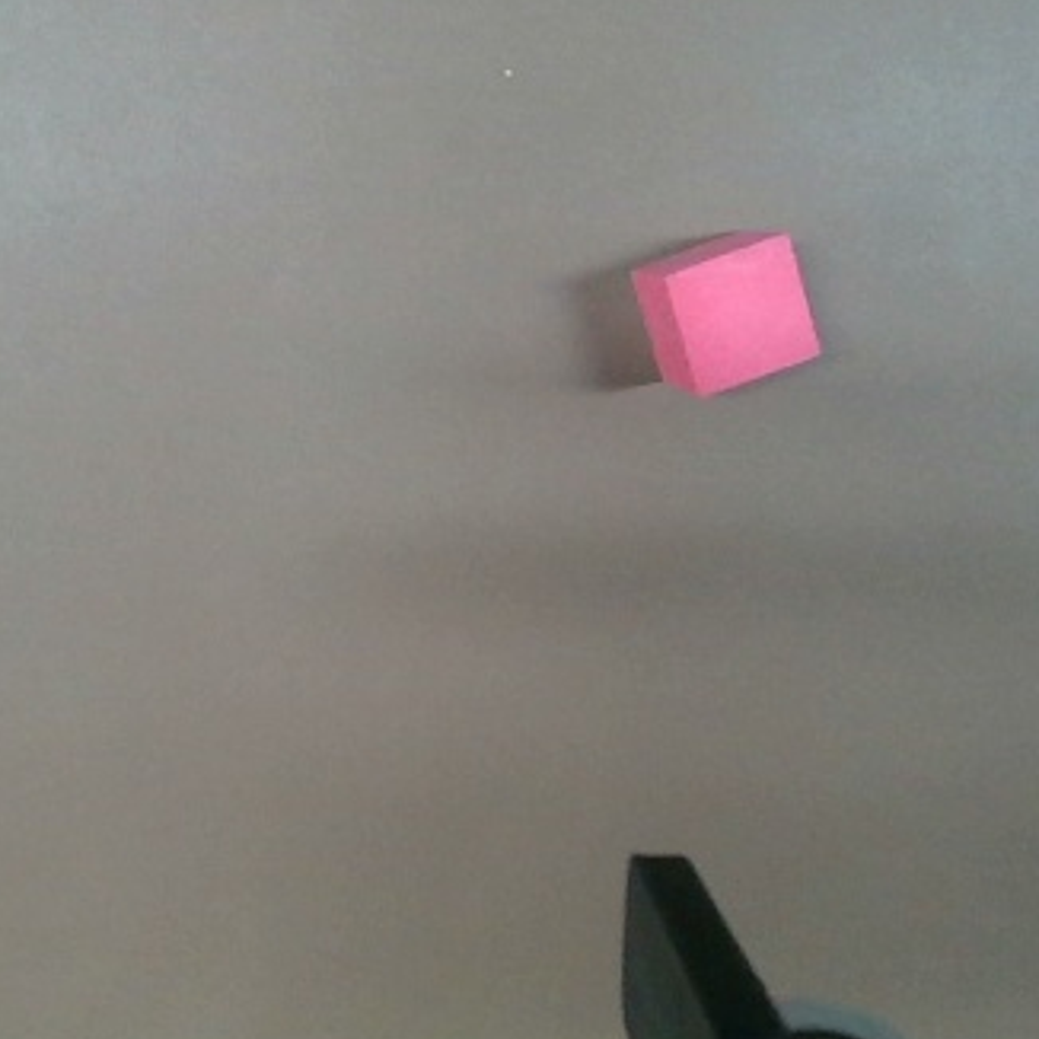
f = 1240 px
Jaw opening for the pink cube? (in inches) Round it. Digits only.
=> 3
